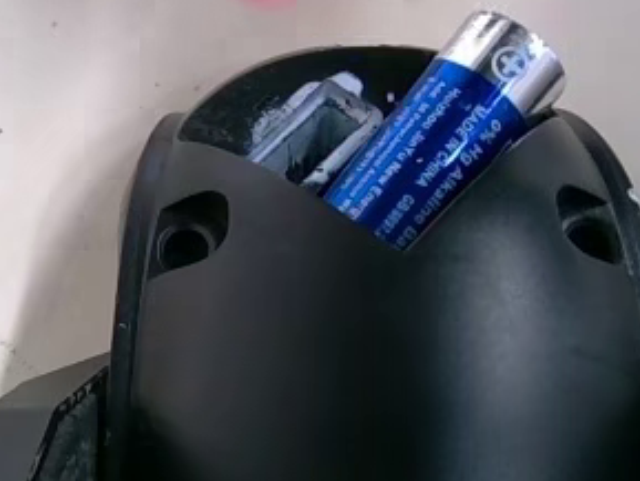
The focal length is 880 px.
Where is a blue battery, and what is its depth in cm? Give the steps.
Position in the image: (448, 131)
Endpoints: (405, 94), (483, 167)
Size in pixels = √((483 - 405)² + (167 - 94)²) = 107 px
Actual size ≈ 1.1 cm
Depth = focal length × actual size / size in pixels = 880 × 1.1 / 107 = 9.0 cm
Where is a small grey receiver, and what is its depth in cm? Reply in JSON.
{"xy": [315, 131], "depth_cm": 9.8}
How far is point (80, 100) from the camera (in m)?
0.13
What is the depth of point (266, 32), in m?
0.13
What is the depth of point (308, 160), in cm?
9.7
